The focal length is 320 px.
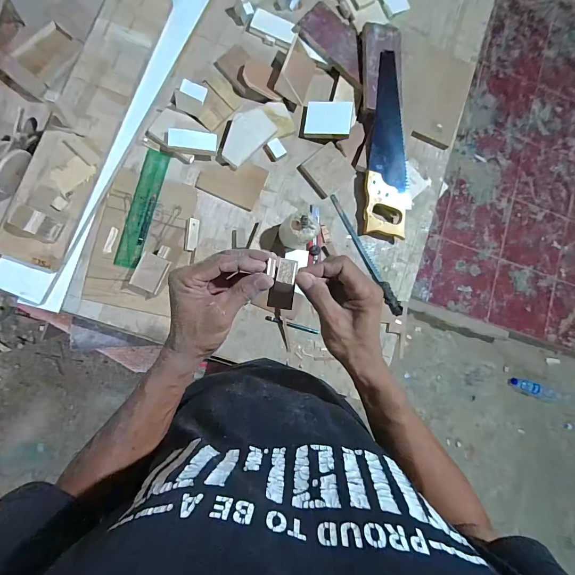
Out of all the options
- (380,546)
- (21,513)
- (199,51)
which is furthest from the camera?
(199,51)

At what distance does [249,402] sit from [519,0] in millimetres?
2189

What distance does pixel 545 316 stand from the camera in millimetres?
1476

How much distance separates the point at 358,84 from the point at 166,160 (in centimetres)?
46.4

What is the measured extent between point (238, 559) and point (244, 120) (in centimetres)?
72.0

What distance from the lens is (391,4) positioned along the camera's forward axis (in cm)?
76.9

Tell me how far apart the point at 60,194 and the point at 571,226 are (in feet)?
6.306

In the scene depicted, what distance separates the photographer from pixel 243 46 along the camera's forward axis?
0.734m

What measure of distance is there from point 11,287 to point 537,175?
6.378 feet

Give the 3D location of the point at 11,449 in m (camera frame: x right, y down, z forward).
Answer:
(-1.017, 0.595, 1.195)

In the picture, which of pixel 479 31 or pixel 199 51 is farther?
pixel 479 31

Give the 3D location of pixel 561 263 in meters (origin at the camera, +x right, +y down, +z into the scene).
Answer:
(1.250, -0.111, 1.480)

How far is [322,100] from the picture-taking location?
733mm

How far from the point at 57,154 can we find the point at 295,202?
46.8 centimetres

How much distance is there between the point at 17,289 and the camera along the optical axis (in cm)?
59.5

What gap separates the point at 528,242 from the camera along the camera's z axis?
1463 mm

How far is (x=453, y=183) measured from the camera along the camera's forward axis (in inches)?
56.88

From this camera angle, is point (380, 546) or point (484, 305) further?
point (484, 305)

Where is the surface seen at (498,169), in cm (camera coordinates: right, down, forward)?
(94.2, -53.0, 145.1)

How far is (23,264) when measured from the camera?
0.593 metres

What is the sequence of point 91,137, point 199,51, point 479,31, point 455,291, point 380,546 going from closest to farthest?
point 380,546 < point 91,137 < point 199,51 < point 479,31 < point 455,291

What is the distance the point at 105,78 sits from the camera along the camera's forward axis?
24.90 inches

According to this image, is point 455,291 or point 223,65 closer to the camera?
point 223,65
